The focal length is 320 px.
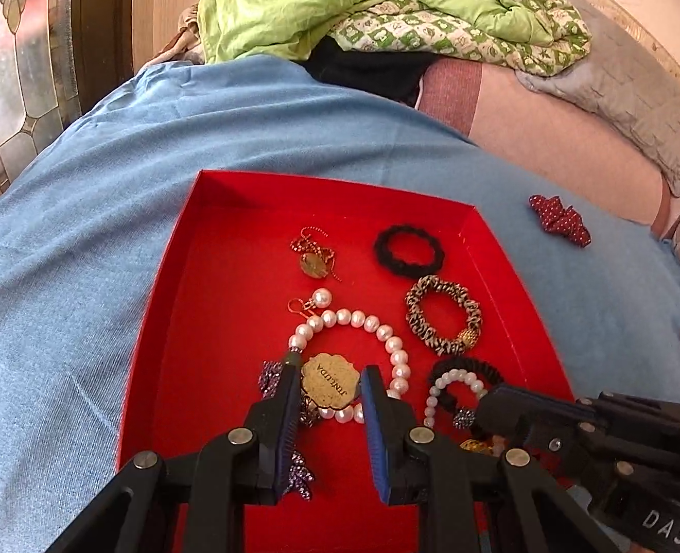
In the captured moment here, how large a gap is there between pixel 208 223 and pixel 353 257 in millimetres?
111

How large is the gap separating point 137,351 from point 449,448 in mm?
123

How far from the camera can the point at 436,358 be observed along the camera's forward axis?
0.183m

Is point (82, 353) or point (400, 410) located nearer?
point (400, 410)

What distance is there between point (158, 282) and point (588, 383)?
0.322 metres

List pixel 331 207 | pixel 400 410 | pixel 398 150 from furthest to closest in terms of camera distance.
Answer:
pixel 398 150
pixel 331 207
pixel 400 410

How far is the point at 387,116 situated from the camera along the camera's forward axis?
0.473 m

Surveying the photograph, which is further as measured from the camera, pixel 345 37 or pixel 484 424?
pixel 345 37

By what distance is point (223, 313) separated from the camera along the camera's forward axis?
17.3 centimetres

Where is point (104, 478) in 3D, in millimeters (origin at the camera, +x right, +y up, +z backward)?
(-113, -96, -96)

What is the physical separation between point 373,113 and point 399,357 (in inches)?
16.71

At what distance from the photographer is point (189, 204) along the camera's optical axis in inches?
7.37

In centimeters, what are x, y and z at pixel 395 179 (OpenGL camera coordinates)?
(6.1, 10.6, -33.3)

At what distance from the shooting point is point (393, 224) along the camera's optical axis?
0.265 m

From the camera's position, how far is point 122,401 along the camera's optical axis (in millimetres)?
125

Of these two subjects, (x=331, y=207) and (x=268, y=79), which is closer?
(x=331, y=207)

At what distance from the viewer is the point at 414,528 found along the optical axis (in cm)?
11.3

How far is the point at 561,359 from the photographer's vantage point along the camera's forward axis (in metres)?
0.211

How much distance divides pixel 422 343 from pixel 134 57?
111.6 cm

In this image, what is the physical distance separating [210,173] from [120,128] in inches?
9.61

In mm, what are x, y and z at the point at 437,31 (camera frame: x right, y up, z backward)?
(184, 461, -440)

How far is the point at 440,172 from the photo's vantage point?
1.250 ft

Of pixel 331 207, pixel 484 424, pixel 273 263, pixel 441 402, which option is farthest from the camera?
pixel 331 207
